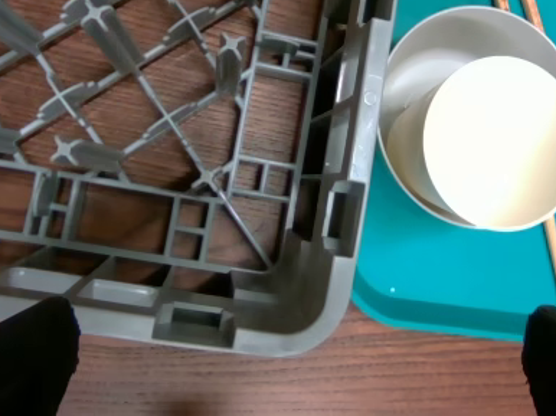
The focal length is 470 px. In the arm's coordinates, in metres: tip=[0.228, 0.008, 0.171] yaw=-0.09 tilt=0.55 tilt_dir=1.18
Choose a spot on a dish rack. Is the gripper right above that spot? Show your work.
Dish rack: at (162, 294)
Going straight down, the gripper lands at: (246, 239)
Error right in the image ~ -0.039 m
Error up in the image ~ -0.018 m
Image right, in the arm's axes = (cos(yaw), sin(yaw)) = (cos(-0.09), sin(-0.09)) = (0.996, -0.090)
Image up, in the arm's axes = (-sin(yaw), cos(yaw)) = (0.090, 0.996)
Move = error right * image right + error up * image up = -0.039 * (0.996, -0.090) + (-0.018) * (0.090, 0.996) = (-0.040, -0.014) m
New position = tip + move = (0.228, 0.008) + (-0.040, -0.014) = (0.188, -0.006) m
Distance to move = sqrt((-0.040)**2 + (-0.014)**2) = 0.042 m
Lined up (within 0.02 m)? 0.042 >= 0.02, so no
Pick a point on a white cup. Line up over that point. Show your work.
White cup: at (484, 137)
Going straight down, the gripper lands at: (246, 239)
Error right in the image ~ 0.099 m
Error up in the image ~ 0.050 m
Image right, in the arm's axes = (cos(yaw), sin(yaw)) = (cos(-0.09), sin(-0.09)) = (0.996, -0.090)
Image up, in the arm's axes = (-sin(yaw), cos(yaw)) = (0.090, 0.996)
Move = error right * image right + error up * image up = 0.099 * (0.996, -0.090) + 0.050 * (0.090, 0.996) = (0.103, 0.041) m
New position = tip + move = (0.228, 0.008) + (0.103, 0.041) = (0.331, 0.049) m
Distance to move = sqrt(0.103**2 + 0.041**2) = 0.111 m
Lined up to begin with (within 0.02 m)? 0.111 >= 0.02, so no
